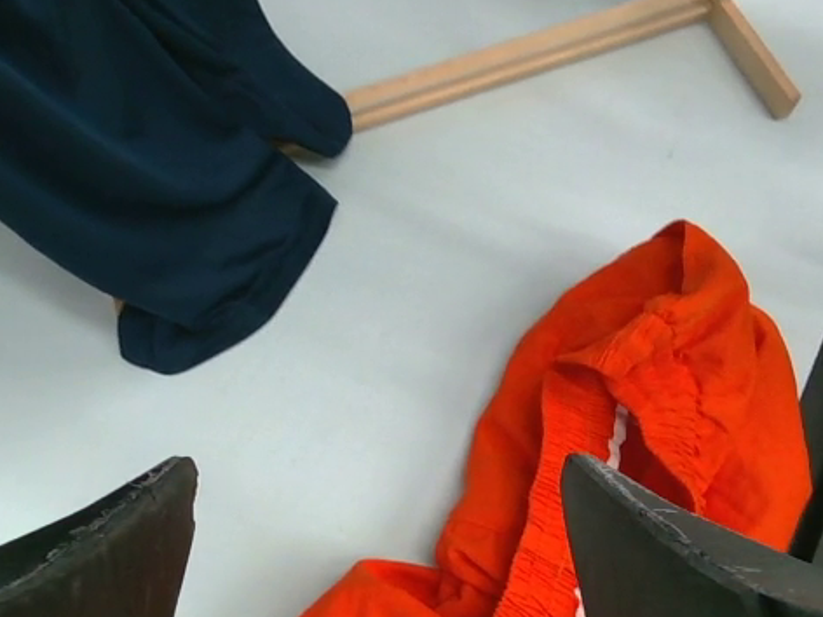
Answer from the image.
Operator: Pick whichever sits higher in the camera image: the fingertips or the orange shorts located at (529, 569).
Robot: The fingertips are higher in the camera image.
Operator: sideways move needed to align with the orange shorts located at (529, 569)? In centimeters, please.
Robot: It comes to 9 centimeters to the right.
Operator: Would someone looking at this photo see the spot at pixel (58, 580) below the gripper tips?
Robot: Yes.
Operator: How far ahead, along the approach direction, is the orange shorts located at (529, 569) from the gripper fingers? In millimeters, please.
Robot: About 91 millimeters.
